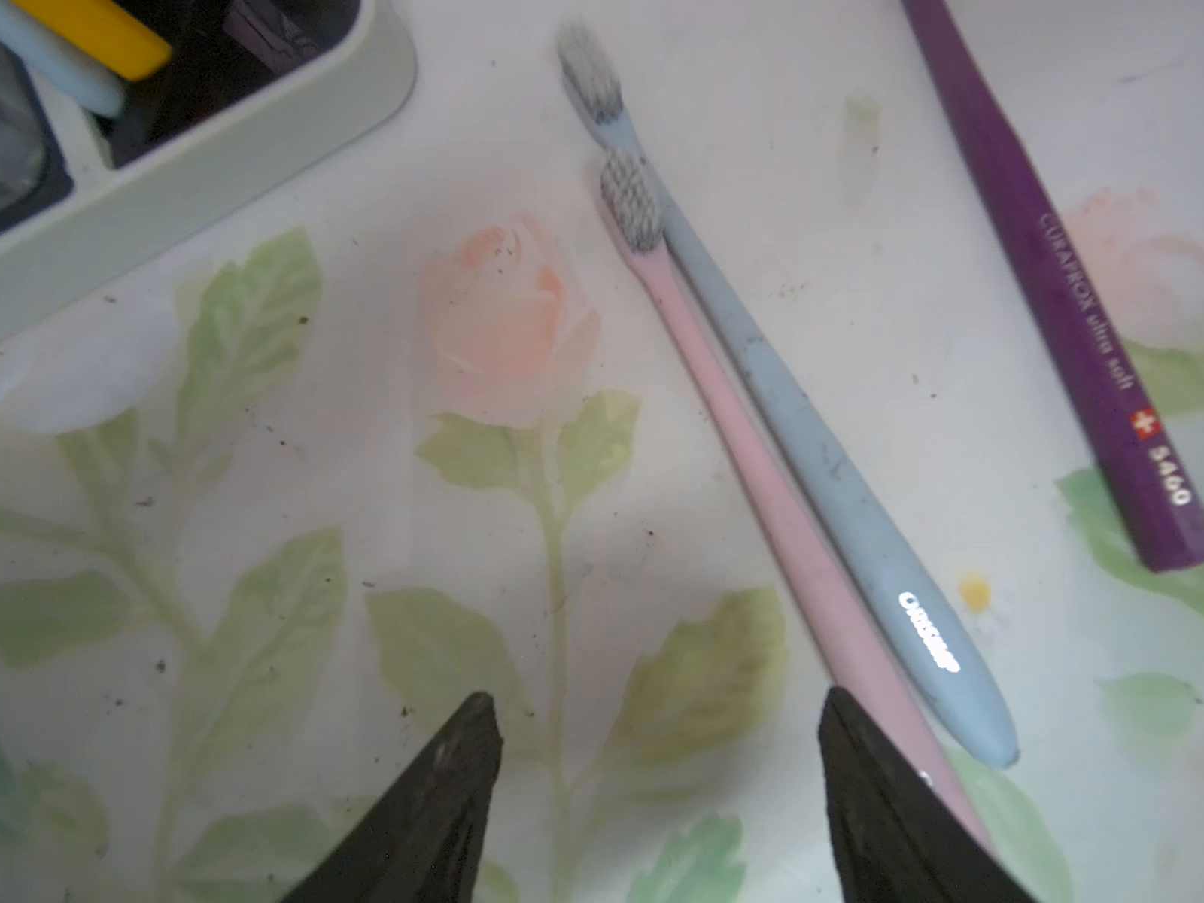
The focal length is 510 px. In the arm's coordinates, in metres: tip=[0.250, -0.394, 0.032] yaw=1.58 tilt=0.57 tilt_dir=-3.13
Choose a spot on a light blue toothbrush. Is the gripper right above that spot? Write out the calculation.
Light blue toothbrush: at (931, 644)
Going straight down, the gripper lands at: (663, 679)
Gap right in the picture ≈ 0.061 m
Gap up in the picture ≈ 0.008 m
Picture right, in the arm's axes = (cos(yaw), sin(yaw)) = (cos(1.58), sin(1.58)) = (-0.009, 1.000)
Picture up, in the arm's axes = (-sin(yaw), cos(yaw)) = (-1.000, -0.009)
Move = gap right * picture right + gap up * picture up = 0.061 * (-0.009, 1.000) + 0.008 * (-1.000, -0.009) = (-0.009, 0.061) m
Target = tip + move = (0.250, -0.394) + (-0.009, 0.061) = (0.241, -0.333) m
Length of the move = sqrt((-0.009)^2 + 0.061^2) = 0.062 m
Lined up (within 0.02 m)? 0.062 >= 0.02, so no
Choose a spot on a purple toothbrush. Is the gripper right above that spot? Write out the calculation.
Purple toothbrush: at (1172, 531)
Going straight down, the gripper lands at: (663, 679)
Gap right in the picture ≈ 0.114 m
Gap up in the picture ≈ 0.032 m
Picture right, in the arm's axes = (cos(yaw), sin(yaw)) = (cos(1.58), sin(1.58)) = (-0.009, 1.000)
Picture up, in the arm's axes = (-sin(yaw), cos(yaw)) = (-1.000, -0.009)
Move = gap right * picture right + gap up * picture up = 0.114 * (-0.009, 1.000) + 0.032 * (-1.000, -0.009) = (-0.033, 0.114) m
Target = tip + move = (0.250, -0.394) + (-0.033, 0.114) = (0.217, -0.280) m
Length of the move = sqrt((-0.033)^2 + 0.114^2) = 0.119 m
Lined up (within 0.02 m)? 0.119 >= 0.02, so no
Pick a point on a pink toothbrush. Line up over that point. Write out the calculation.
Pink toothbrush: at (851, 647)
Going straight down, the gripper lands at: (663, 679)
Gap right in the picture ≈ 0.044 m
Gap up in the picture ≈ 0.007 m
Picture right, in the arm's axes = (cos(yaw), sin(yaw)) = (cos(1.58), sin(1.58)) = (-0.009, 1.000)
Picture up, in the arm's axes = (-sin(yaw), cos(yaw)) = (-1.000, -0.009)
Move = gap right * picture right + gap up * picture up = 0.044 * (-0.009, 1.000) + 0.007 * (-1.000, -0.009) = (-0.007, 0.044) m
Target = tip + move = (0.250, -0.394) + (-0.007, 0.044) = (0.243, -0.350) m
Length of the move = sqrt((-0.007)^2 + 0.044^2) = 0.045 m
Already lined up (within 0.02 m)? 0.045 >= 0.02, so no
